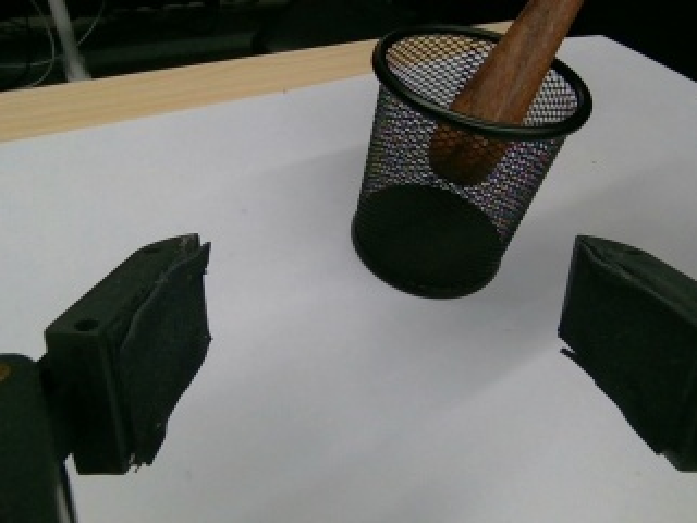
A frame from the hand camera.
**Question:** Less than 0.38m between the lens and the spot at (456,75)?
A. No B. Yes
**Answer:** B. Yes

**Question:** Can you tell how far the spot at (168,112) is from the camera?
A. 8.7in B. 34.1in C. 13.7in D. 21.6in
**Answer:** C. 13.7in

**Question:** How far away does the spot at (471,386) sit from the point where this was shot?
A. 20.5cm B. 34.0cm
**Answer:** A. 20.5cm

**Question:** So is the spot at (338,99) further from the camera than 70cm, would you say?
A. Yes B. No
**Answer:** B. No

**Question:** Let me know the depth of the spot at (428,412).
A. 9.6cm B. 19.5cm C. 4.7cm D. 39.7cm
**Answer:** B. 19.5cm

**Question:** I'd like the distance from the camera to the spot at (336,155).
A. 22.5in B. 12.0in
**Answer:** B. 12.0in

